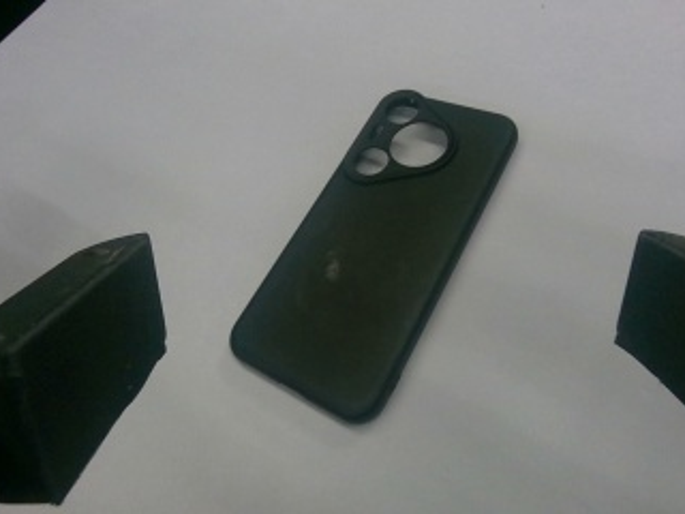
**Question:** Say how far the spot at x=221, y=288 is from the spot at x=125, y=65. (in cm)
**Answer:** 23 centimeters

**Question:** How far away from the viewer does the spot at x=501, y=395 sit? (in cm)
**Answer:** 18 centimeters

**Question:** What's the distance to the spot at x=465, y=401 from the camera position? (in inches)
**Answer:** 7 inches

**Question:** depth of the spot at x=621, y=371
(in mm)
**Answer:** 169 millimeters

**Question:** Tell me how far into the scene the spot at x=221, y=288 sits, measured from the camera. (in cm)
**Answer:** 23 centimeters

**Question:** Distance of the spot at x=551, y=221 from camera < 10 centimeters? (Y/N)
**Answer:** N

